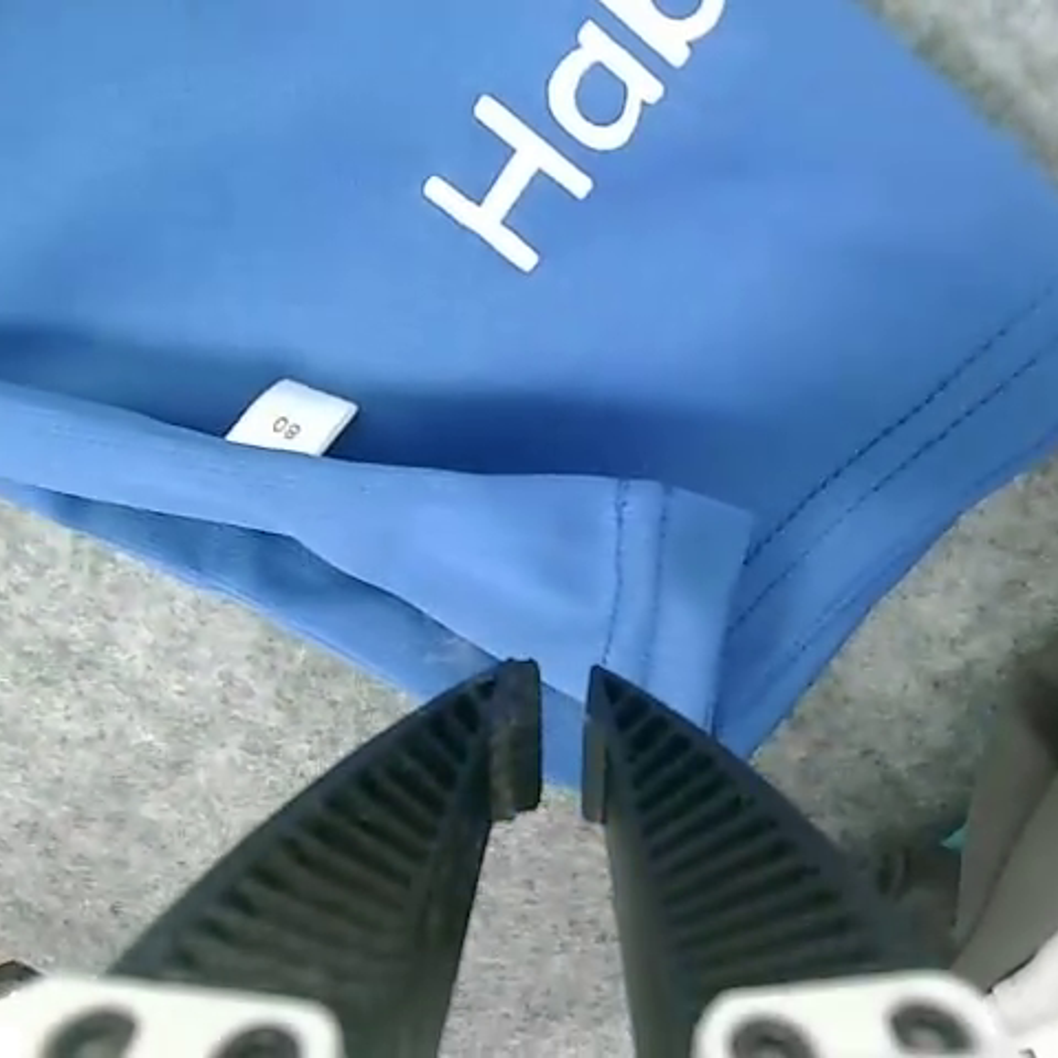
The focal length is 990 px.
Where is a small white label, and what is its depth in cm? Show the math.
Position in the image: (294, 417)
Opposite edges: (247, 409), (347, 425)
Size in the image = sqrt((347 - 247)^2 + (425 - 409)^2) = 101 px
True size: about 1.7 cm
Distance = focal length * true size / size in the image = 990 * 1.7 / 101 = 16.7 cm
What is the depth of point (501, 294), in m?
0.156
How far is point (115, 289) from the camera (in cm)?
16.2
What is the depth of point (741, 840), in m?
0.097
